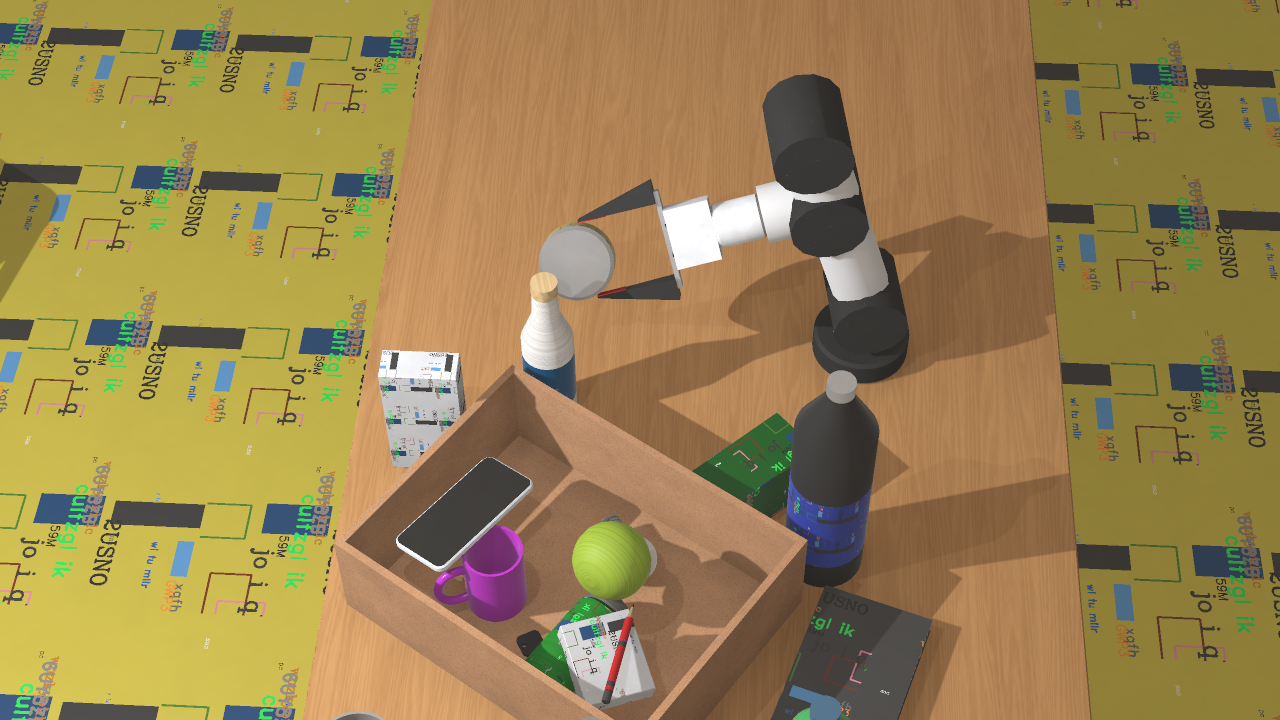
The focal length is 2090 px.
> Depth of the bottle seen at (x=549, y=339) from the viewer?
About 232 cm
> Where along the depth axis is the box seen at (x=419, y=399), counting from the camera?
About 231 cm
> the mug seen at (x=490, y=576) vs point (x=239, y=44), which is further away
Point (x=239, y=44)
